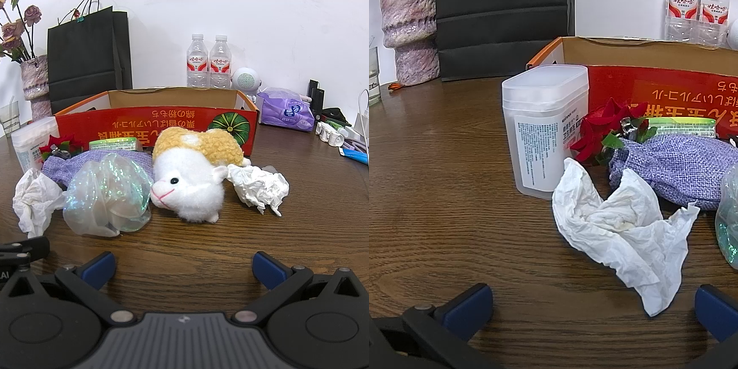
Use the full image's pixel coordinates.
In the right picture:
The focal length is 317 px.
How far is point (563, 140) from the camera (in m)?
0.198
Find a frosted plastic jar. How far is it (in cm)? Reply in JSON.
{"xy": [546, 126], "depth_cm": 18.6}
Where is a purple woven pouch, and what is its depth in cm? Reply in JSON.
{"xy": [675, 169], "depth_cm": 19.2}
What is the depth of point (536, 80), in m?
0.189
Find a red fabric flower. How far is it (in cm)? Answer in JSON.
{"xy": [610, 129], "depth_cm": 19.2}
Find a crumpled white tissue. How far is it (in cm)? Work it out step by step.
Position in the image: (623, 228)
Endpoints: (552, 195), (681, 265)
Apparent span = sqrt((681 - 552)^2 + (265 - 195)^2) = 147 px
Actual span: about 7.9 cm
Distance from the camera = focal length * actual span / apparent span = 317 * 7.9 / 147 = 17.0 cm
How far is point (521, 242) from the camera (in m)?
0.188
